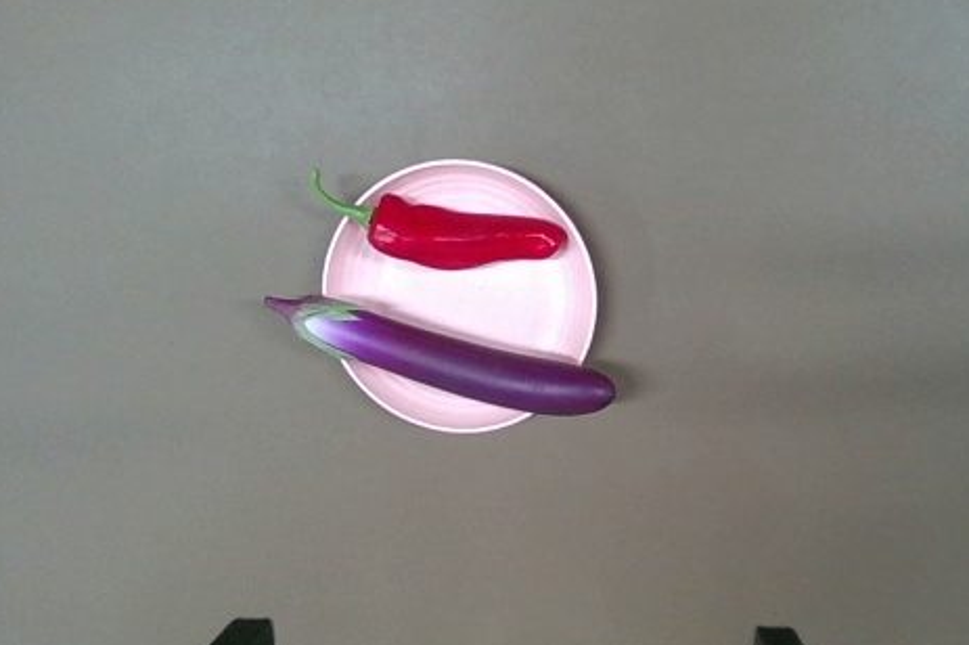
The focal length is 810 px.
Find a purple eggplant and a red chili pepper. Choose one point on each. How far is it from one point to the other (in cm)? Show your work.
Purple eggplant: pixel (482, 373), depth ~ 55.8 cm
Red chili pepper: pixel (425, 233), depth ~ 55.3 cm
Gap in the image plane ~ 10.3 cm
Depth gap = 55.8 - 55.3 = 0.5 cm
Distance = sqrt(gap in the image plane**2 + depth gap**2) = sqrt(10.3**2 + 0.5**2) = 10.3 cm
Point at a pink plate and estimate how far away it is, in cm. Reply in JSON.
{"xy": [532, 306], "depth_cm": 59.8}
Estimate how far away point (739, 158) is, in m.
0.573
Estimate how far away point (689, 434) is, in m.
0.624
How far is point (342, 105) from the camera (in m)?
0.576
